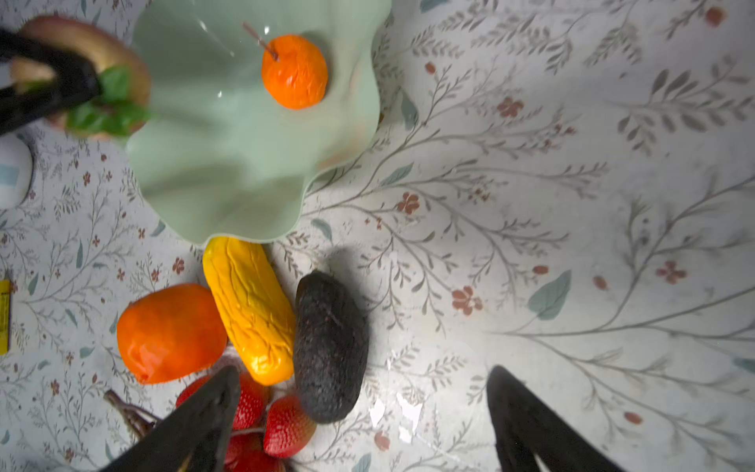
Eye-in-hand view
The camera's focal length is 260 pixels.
Coming at the ridged yellow fruit @ (x=255, y=310) from the side nearest the gripper: is that from the left or right in the image? right
If a scanner read this picture from top to bottom, which of the strawberry @ (x=289, y=431) or the ridged yellow fruit @ (x=255, y=310) would get scanned last? the strawberry
